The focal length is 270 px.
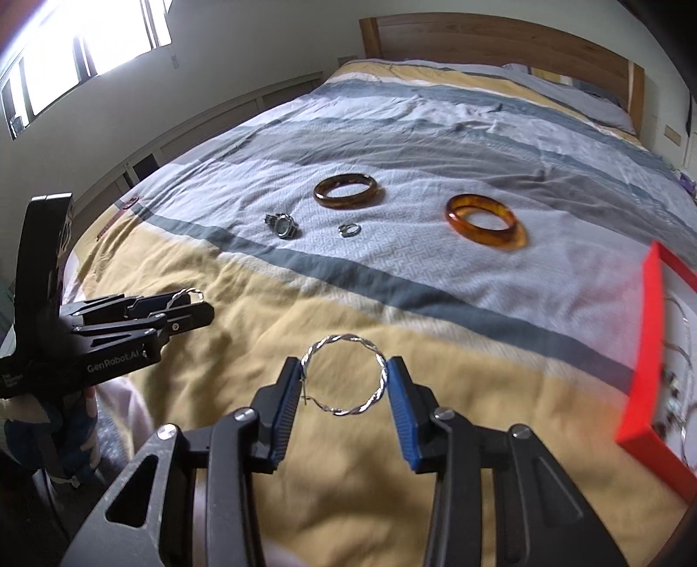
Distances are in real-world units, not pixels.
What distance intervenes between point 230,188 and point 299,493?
0.403 meters

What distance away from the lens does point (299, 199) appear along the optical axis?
30.3cm

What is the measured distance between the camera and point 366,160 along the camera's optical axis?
0.347 meters

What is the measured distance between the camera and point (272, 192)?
0.329m

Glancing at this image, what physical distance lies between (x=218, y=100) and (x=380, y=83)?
2.986ft

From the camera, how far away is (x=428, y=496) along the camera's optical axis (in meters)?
0.102

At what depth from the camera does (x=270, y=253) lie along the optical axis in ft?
0.811

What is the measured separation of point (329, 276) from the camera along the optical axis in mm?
212

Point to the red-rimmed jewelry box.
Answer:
(645,349)

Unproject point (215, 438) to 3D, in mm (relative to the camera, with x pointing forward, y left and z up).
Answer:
(61, 36, -40)

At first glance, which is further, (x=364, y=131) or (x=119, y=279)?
(x=364, y=131)

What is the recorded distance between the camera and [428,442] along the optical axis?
2.67 inches

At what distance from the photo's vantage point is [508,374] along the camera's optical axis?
5.38 inches

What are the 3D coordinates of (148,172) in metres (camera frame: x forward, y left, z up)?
(0.977, 0.992, 0.612)

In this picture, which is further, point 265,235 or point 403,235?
point 265,235

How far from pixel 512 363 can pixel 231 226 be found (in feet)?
1.017

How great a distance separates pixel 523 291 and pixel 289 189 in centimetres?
29.2

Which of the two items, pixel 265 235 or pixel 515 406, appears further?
pixel 265 235
